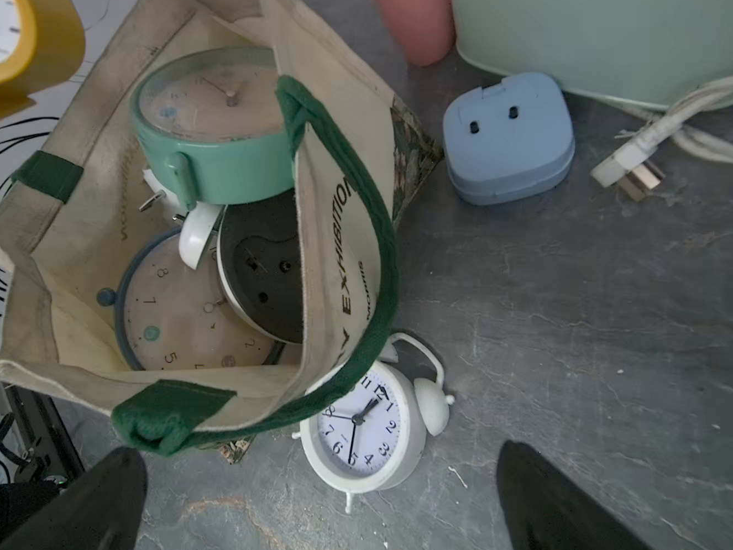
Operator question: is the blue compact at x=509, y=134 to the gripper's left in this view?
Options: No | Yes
No

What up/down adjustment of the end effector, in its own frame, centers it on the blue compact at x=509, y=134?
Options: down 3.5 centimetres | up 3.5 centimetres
up 3.5 centimetres

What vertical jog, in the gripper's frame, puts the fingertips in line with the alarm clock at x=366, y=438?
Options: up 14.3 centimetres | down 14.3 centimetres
down 14.3 centimetres

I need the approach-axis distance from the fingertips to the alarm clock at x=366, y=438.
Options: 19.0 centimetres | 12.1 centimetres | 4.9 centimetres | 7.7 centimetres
12.1 centimetres

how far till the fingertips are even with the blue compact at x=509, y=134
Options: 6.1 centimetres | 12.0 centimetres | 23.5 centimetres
23.5 centimetres

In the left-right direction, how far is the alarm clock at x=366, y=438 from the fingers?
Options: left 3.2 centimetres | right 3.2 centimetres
right 3.2 centimetres

